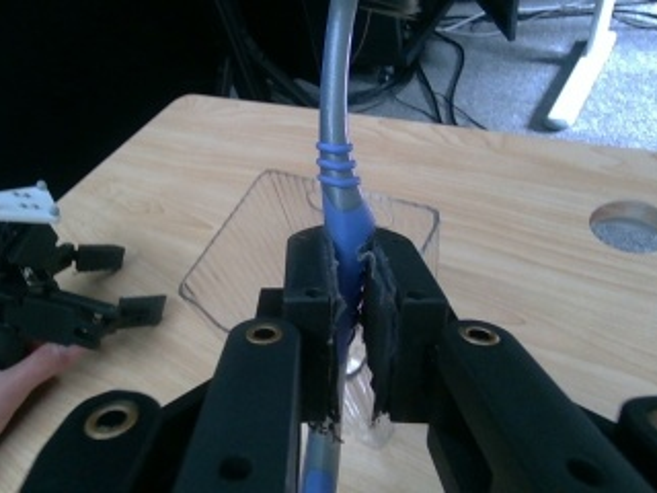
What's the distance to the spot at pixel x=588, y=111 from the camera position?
1317 mm or so.
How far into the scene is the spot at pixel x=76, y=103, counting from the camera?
Around 989 mm.
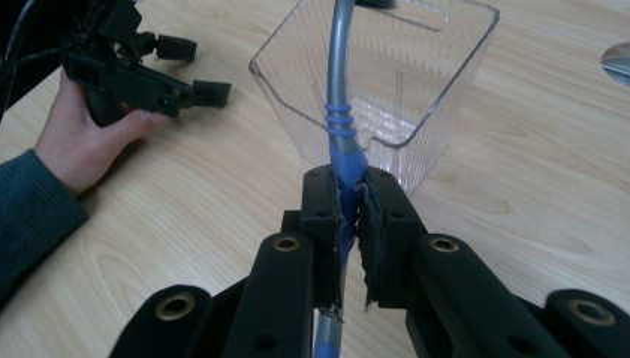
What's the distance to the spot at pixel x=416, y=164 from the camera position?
197 mm or so.
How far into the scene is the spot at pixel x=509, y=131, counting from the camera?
Around 253 mm.
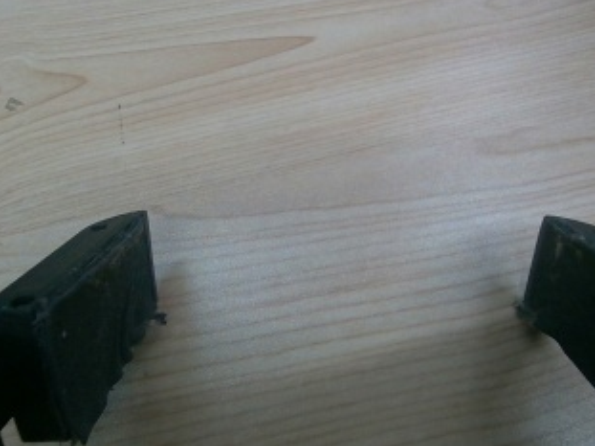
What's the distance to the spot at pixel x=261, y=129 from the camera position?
122 mm or so.
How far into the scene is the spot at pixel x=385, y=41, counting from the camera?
Around 138 mm.
